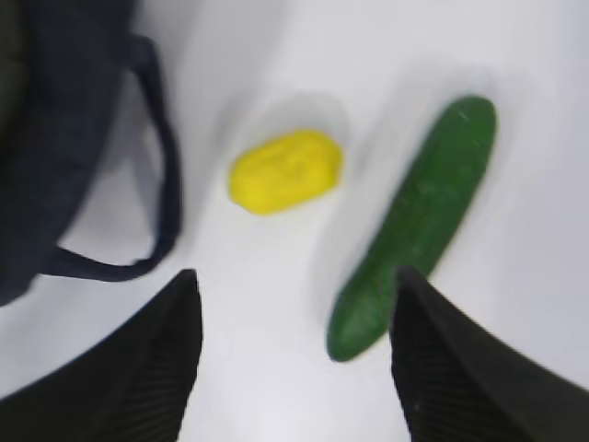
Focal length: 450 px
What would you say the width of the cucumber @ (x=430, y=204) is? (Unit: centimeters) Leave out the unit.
3.7
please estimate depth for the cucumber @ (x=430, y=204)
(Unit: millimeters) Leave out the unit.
242
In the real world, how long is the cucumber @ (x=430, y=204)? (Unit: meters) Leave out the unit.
0.168
